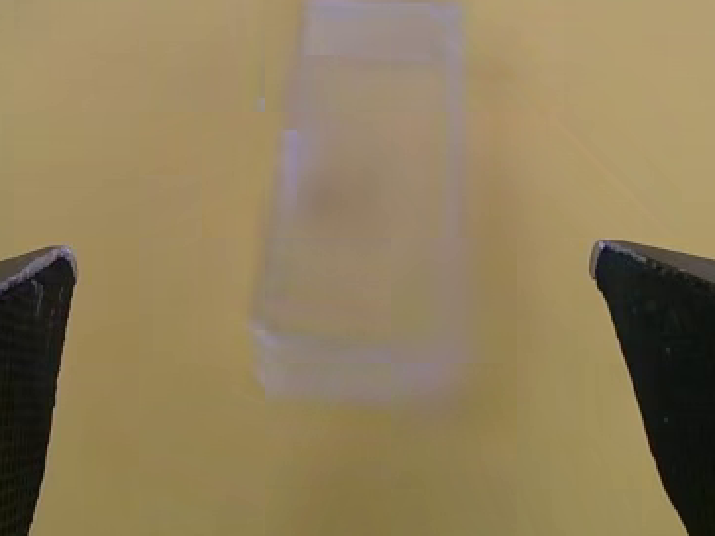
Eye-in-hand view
is point (x=16, y=372) closer than 200 millimetres to the camera

yes

Compared with point (x=690, y=521), is point (x=305, y=108) closer to the camera?

no

How far into the scene is point (x=714, y=442), counting from the camera? Measure in mm. Roughly is fine. Just the number.

81

How far back from the lens is point (x=252, y=268)? Measure in mm. Roughly is fine. Just the number.

170

Depth to point (x=297, y=209), please. Measure in mm. Roughly is fine. Just the number.

180

